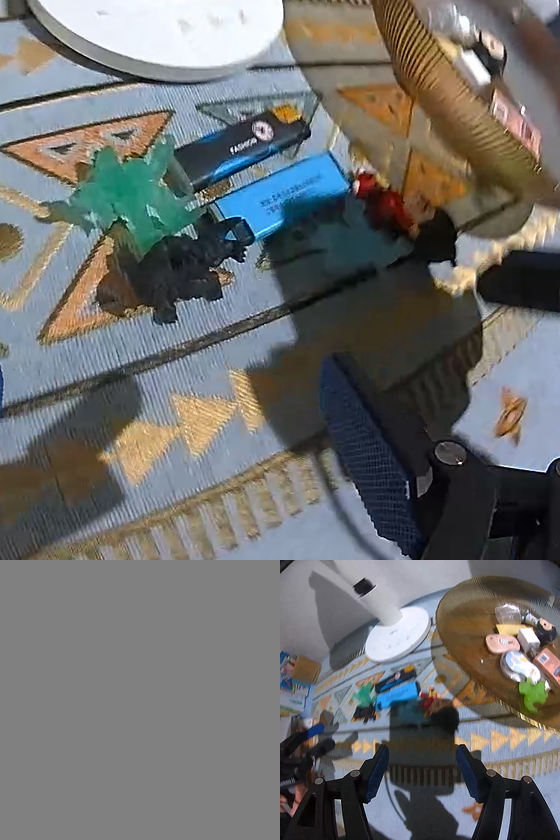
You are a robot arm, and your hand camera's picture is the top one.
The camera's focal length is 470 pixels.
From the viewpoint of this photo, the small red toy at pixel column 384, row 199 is 24 cm away.
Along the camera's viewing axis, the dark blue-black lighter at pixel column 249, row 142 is 22 cm out.
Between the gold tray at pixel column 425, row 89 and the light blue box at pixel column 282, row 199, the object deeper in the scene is the gold tray.
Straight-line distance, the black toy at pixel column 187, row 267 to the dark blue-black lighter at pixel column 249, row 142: 8 cm.
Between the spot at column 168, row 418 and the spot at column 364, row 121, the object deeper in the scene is the spot at column 364, row 121.
